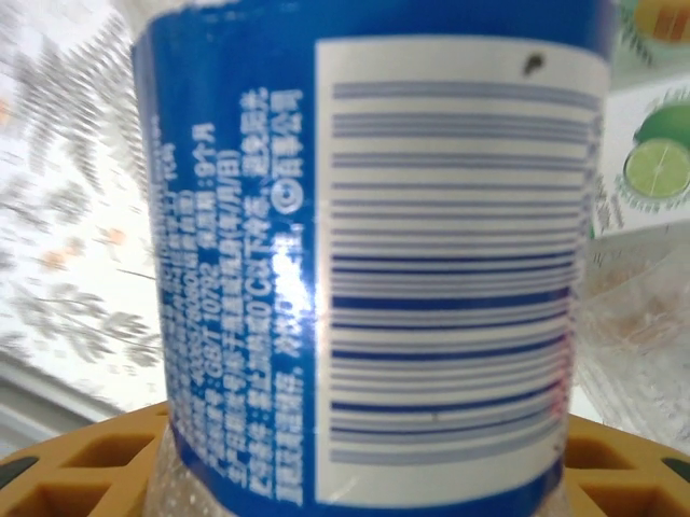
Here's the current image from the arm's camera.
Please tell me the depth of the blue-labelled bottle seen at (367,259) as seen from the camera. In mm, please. 46 mm
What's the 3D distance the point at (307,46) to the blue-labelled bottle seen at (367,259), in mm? 23 mm
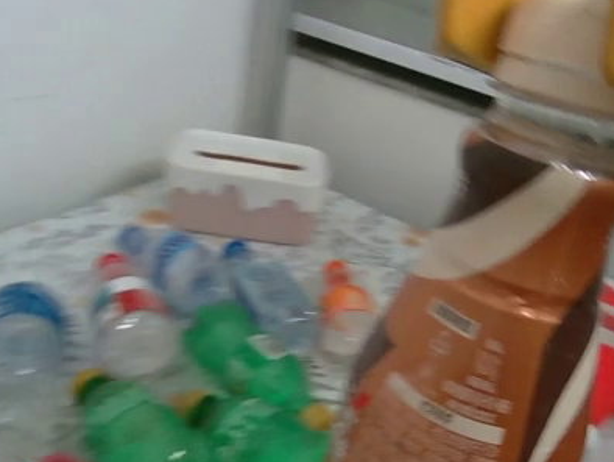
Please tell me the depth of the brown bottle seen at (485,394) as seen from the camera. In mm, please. 114 mm
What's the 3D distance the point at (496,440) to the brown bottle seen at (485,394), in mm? 10 mm
